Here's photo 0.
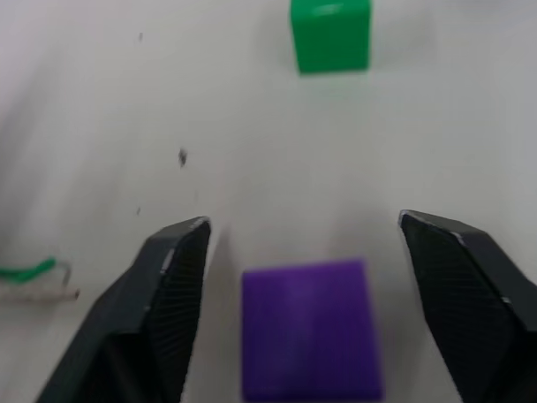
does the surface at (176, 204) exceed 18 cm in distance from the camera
no

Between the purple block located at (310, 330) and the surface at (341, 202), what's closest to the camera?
the purple block located at (310, 330)

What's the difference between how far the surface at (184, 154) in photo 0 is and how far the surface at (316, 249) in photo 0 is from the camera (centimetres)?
3.0 cm

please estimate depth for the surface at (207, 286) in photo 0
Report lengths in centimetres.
10.6 cm

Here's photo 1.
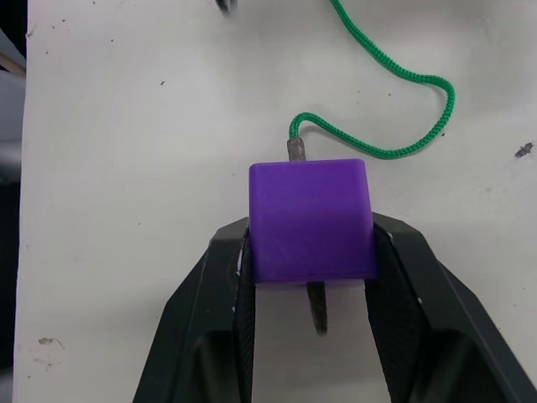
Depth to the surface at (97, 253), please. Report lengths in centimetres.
10.9 cm

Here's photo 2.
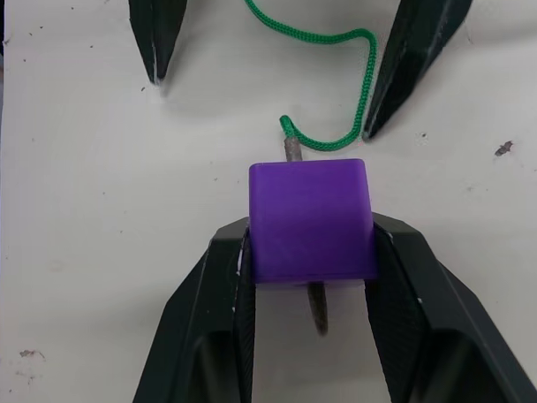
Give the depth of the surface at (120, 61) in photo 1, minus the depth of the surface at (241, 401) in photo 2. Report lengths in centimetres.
6.5 cm

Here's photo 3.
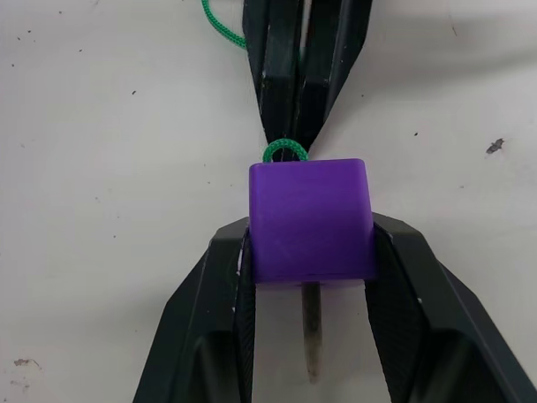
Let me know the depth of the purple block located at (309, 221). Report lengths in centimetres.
7.9 cm

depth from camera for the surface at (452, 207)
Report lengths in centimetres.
10.7 cm

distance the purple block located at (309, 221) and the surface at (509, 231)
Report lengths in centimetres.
7.0 cm

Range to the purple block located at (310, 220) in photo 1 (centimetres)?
8.1 cm

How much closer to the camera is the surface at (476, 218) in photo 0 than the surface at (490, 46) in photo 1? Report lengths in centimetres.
2.3 cm

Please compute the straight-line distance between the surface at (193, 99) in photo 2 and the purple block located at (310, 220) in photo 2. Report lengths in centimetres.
7.0 cm

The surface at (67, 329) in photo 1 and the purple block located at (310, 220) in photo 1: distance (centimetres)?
8.1 cm

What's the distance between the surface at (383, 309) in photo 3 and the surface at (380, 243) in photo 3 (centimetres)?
1.5 cm

